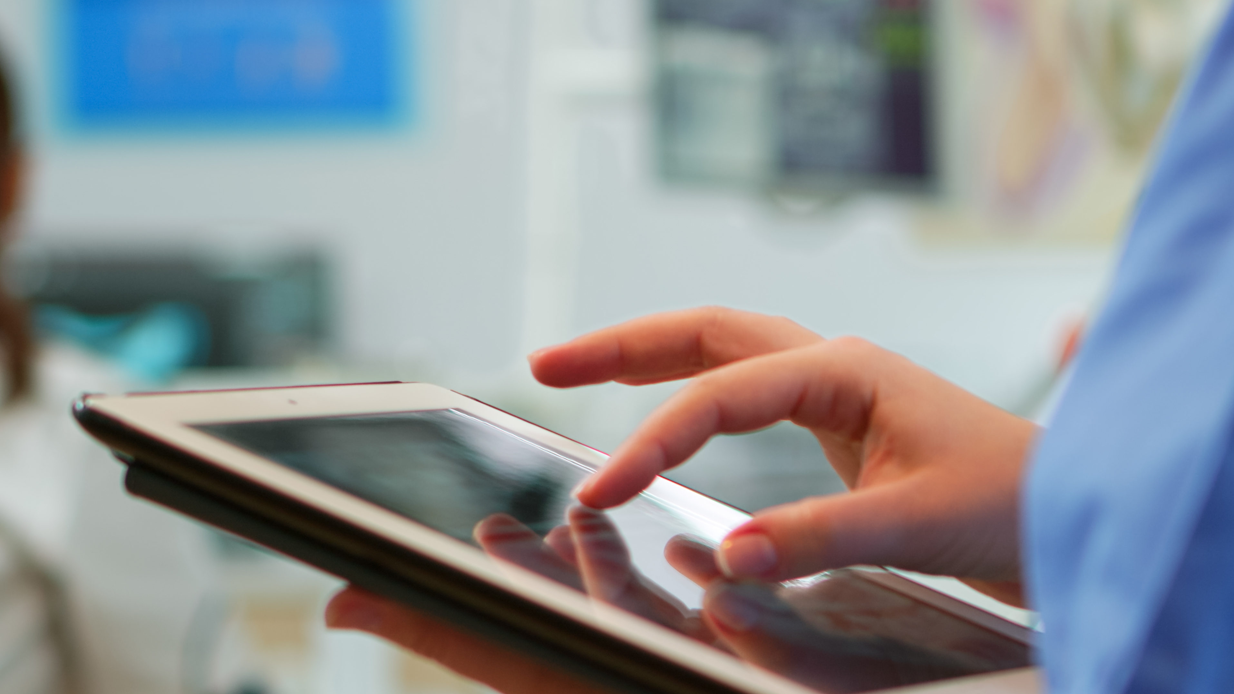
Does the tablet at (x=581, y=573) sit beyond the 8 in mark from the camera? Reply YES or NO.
YES
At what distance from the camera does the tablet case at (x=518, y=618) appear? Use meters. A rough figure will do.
0.44 m, roughly.
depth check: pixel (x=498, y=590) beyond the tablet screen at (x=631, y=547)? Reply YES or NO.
NO
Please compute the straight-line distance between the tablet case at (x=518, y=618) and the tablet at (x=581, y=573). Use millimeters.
About 32 mm apart.
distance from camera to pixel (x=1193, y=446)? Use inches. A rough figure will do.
Looks like 14 in.
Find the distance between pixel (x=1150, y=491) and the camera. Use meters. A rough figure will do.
I'd estimate 0.36 m.
